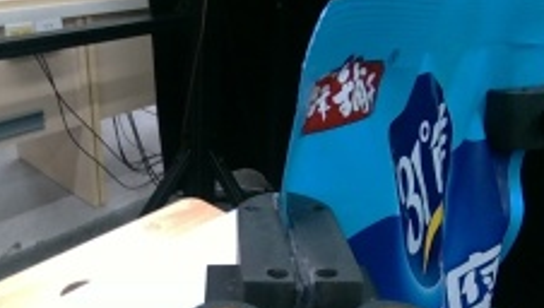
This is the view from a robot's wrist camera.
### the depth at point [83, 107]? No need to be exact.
The depth is 1.7 m.

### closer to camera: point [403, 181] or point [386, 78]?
Closer: point [386, 78]

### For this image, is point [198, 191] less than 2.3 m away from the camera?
yes

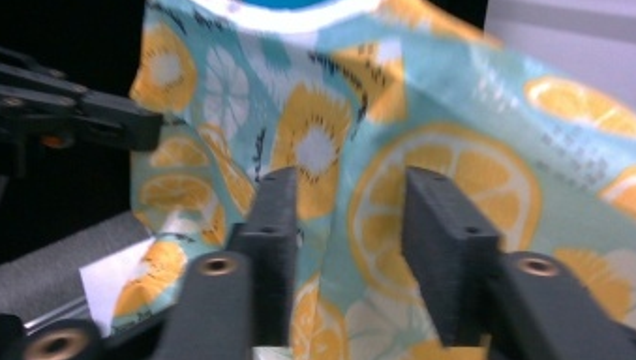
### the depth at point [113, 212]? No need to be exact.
The depth is 1.3 m.

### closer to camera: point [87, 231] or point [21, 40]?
Closer: point [21, 40]

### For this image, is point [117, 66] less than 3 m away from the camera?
yes

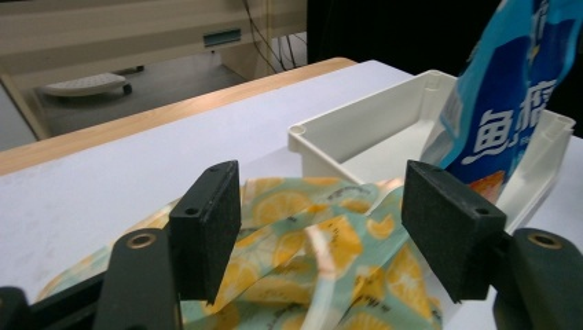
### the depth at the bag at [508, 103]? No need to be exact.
The depth is 0.2 m.

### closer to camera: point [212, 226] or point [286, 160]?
Closer: point [212, 226]

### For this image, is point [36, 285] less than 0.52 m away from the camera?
yes

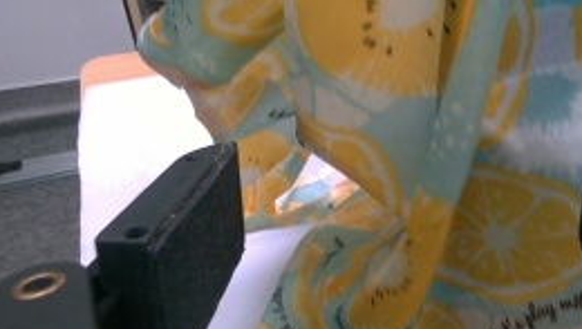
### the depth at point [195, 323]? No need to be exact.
The depth is 0.1 m.

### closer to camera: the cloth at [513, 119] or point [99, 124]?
Closer: the cloth at [513, 119]

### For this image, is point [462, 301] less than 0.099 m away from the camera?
no

